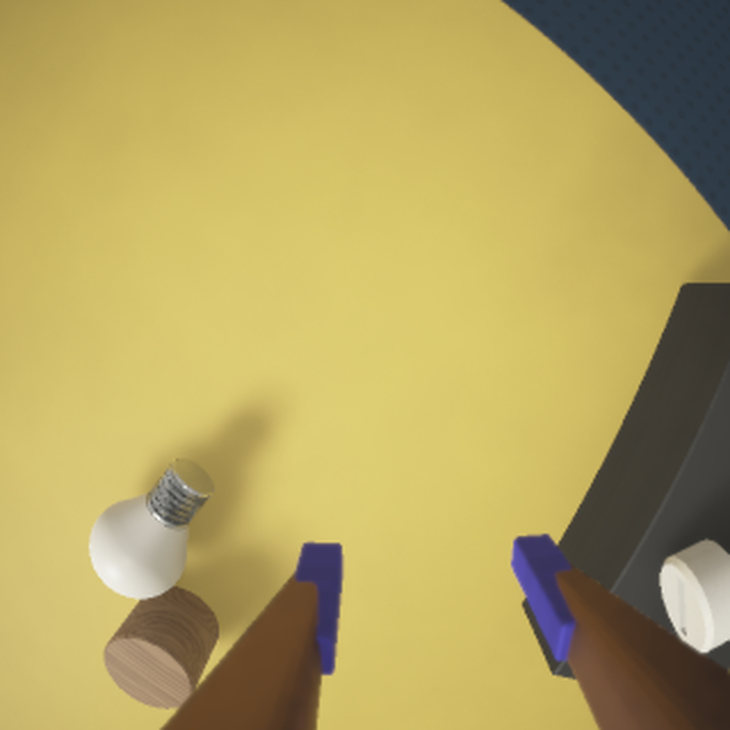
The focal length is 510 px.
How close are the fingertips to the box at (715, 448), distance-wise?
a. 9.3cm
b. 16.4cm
a
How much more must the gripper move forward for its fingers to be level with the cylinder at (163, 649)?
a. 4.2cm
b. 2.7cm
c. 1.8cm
a
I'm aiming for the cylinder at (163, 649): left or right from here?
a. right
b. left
b
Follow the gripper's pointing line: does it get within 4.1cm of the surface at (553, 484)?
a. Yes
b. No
b
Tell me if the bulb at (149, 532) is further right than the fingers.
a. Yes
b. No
b
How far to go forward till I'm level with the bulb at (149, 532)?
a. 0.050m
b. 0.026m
a
